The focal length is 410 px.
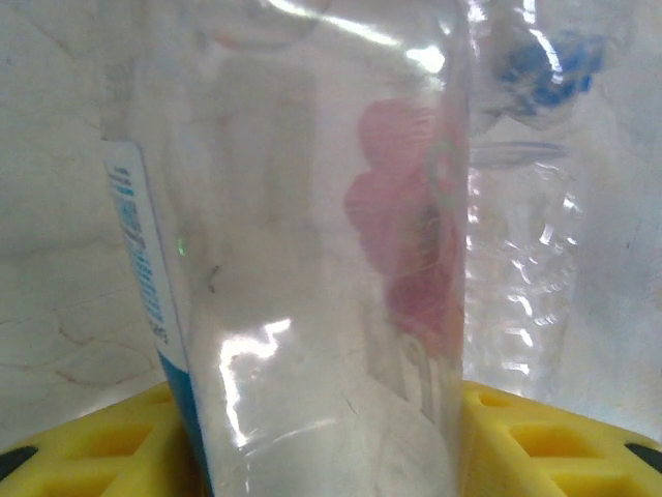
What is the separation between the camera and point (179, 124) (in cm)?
10.1

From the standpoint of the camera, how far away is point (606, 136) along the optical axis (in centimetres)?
26.9

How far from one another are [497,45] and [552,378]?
211mm

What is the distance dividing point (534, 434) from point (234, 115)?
98 millimetres

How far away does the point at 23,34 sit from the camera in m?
0.082

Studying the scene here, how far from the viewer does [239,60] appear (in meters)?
0.108

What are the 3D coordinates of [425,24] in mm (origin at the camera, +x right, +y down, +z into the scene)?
(38, -84, 151)

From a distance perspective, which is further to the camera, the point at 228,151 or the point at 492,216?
the point at 492,216

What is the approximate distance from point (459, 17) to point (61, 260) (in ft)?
0.544

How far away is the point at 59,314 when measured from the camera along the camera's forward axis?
92 mm

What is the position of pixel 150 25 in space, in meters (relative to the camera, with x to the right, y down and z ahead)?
(-0.041, -0.053, 0.095)

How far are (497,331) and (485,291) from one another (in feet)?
0.093

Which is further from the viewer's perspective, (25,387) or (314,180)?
(314,180)

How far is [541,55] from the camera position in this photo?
201 millimetres

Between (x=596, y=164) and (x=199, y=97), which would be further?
(x=596, y=164)

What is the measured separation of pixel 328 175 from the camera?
0.412 feet

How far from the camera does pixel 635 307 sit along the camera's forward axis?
35.8 centimetres

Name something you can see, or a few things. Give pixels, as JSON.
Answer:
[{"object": "labelled clear bottle", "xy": [310, 259]}]
